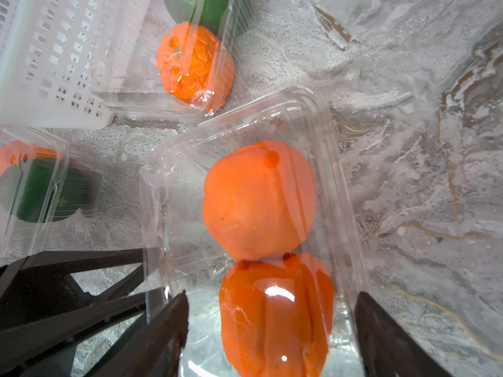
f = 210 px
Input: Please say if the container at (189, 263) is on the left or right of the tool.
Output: Left.
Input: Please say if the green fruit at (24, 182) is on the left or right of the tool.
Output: Left.
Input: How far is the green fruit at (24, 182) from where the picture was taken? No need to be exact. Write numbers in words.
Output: Twenty centimetres.
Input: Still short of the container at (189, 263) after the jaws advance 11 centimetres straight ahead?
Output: No.
